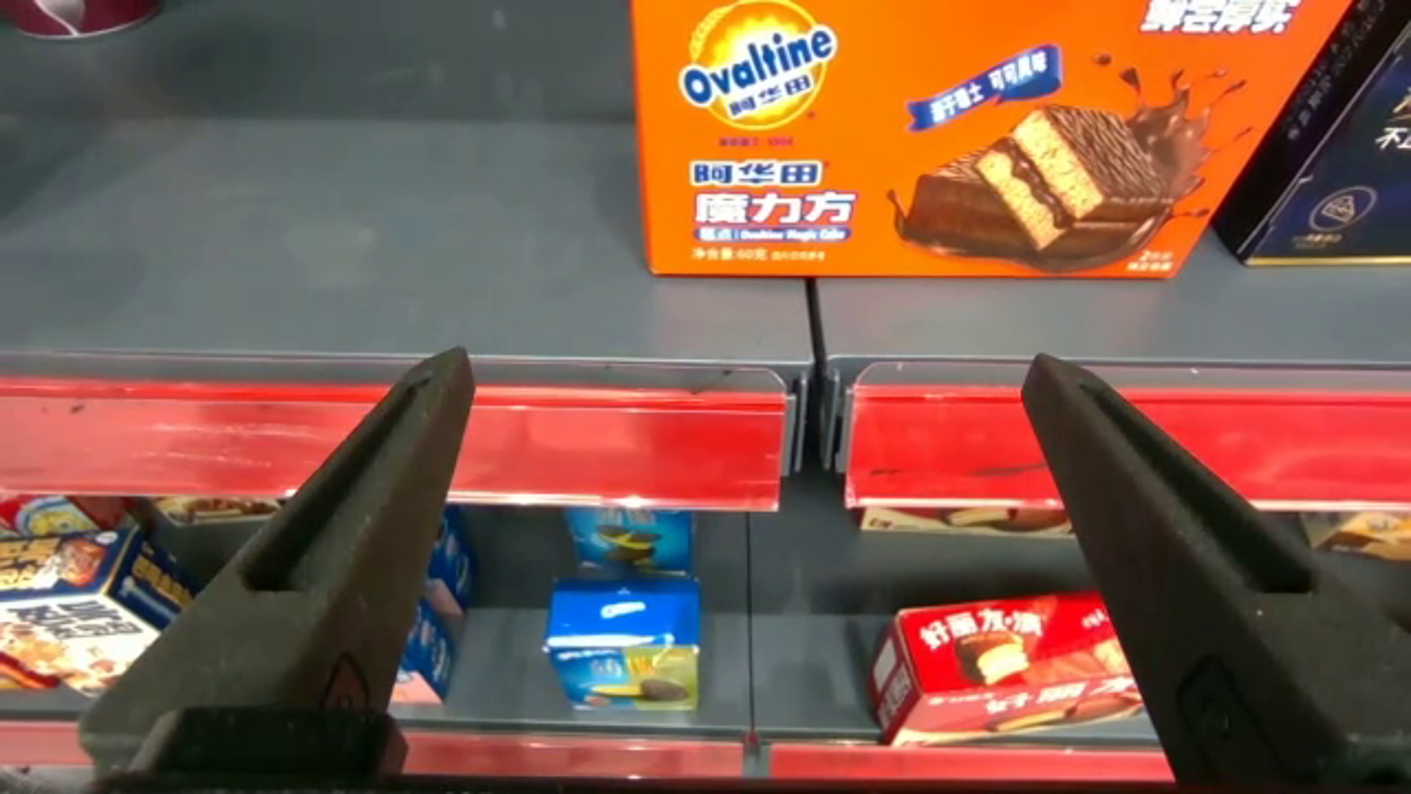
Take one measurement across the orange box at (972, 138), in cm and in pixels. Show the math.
Real size ≈ 17.1 cm
Endpoints: (638, 138), (1262, 138)
Size in the image = 1262 - 638 = 624 px
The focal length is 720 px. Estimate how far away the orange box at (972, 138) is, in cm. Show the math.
Depth = focal length · real size / size in the image = 720 · 17.1 / 624 = 19.7 cm
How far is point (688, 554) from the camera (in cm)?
59.1
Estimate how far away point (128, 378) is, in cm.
22.2
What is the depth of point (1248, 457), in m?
0.216
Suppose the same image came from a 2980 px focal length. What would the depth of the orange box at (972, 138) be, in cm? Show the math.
Depth = focal length · real size / size in the image = 2980 · 17.1 / 624 = 81.7 cm
